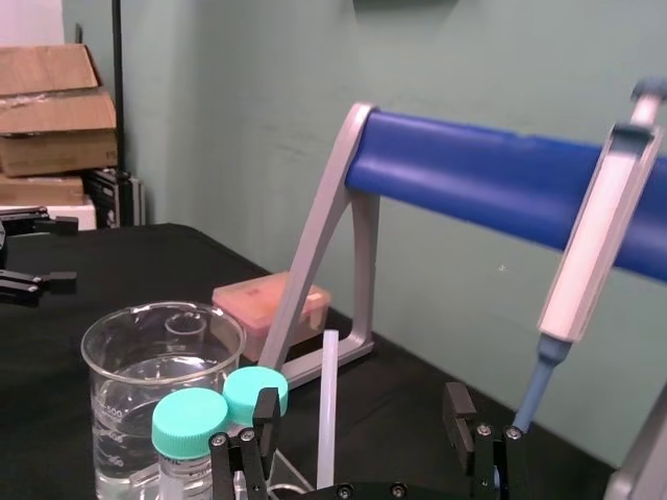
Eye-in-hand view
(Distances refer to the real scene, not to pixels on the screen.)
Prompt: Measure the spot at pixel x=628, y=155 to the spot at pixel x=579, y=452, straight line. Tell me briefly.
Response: Close to 29 cm.

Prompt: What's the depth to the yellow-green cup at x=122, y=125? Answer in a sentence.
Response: I can't answer that: there isn't a yellow-green cup in the photo.

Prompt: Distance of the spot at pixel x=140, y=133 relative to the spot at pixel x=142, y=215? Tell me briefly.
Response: approx 33 cm

